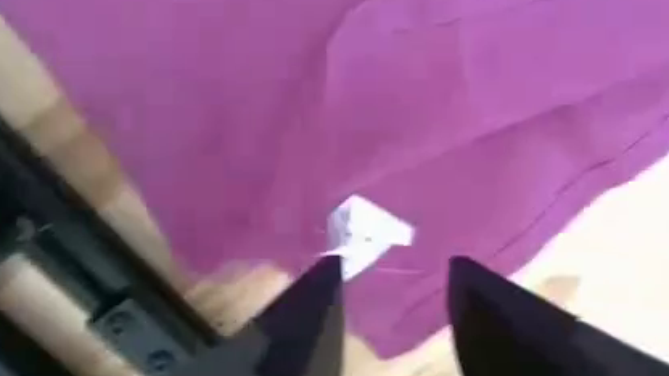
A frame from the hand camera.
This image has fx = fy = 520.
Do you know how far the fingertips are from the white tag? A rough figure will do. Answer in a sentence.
Right now, the white tag is 4in from the gripper tips.
